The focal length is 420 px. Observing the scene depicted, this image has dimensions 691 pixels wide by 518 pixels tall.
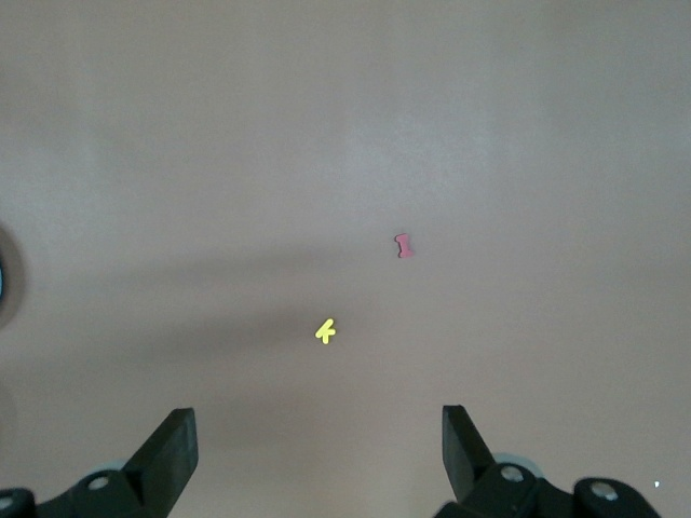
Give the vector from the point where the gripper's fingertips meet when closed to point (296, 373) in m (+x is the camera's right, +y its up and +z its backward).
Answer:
(-0.064, -0.106, -0.447)

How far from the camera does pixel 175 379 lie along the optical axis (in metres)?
0.61

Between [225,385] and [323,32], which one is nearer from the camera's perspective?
[323,32]

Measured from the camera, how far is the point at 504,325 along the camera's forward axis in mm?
604

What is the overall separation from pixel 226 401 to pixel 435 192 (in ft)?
1.41

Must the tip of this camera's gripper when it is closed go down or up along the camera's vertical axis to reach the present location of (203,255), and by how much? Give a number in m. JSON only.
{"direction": "up", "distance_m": 0.067}

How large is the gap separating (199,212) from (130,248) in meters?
0.11

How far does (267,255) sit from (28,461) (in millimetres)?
481

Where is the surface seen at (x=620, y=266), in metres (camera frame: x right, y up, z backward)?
(0.391, -0.008, -0.594)

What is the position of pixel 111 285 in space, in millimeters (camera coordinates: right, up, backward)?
(-335, -35, -589)

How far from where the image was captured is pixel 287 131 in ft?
1.85

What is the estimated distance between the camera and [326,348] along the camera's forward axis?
60.6 cm

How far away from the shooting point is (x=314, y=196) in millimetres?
575

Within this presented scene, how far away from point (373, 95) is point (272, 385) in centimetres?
43.3

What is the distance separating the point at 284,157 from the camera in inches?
22.34

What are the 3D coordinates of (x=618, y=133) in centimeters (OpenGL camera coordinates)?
(37.1, 17.5, -56.8)

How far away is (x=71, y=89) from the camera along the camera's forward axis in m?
0.55

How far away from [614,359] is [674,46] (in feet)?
1.44

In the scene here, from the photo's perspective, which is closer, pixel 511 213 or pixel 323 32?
pixel 323 32

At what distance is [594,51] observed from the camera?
553 mm

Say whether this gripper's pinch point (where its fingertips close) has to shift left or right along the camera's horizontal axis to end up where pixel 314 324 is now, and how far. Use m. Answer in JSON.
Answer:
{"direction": "left", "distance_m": 0.036}

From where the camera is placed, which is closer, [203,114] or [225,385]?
[203,114]

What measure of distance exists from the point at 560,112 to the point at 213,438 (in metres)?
0.68

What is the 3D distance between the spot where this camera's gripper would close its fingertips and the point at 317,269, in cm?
42.9

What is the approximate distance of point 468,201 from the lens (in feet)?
1.90
